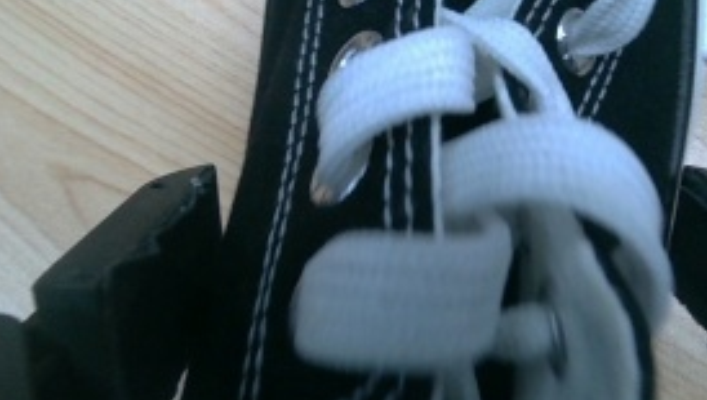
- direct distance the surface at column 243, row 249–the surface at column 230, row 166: 7.1cm
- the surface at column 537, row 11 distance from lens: 6.9cm
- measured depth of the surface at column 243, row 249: 7.1cm
